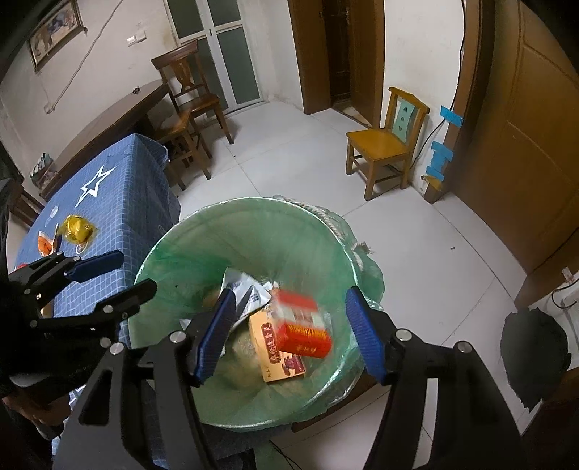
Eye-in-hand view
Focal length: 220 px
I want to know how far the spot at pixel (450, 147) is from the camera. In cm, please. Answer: ~75.5 cm
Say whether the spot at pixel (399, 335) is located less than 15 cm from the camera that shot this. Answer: yes
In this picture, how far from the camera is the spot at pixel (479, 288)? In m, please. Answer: ~0.751 m
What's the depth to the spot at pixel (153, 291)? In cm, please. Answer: ~13.9 cm
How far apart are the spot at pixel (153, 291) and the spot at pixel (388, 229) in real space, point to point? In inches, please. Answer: ~40.9 in
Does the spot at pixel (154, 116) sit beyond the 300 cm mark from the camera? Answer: no
